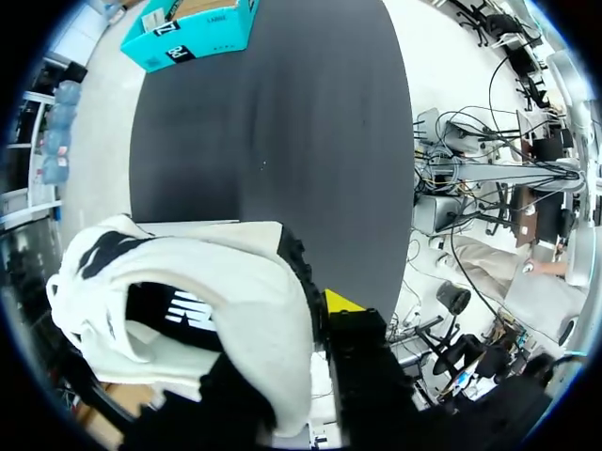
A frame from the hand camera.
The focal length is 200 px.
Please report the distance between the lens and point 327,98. 36.8 centimetres
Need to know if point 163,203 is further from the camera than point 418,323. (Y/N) N
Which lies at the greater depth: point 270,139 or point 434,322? point 434,322
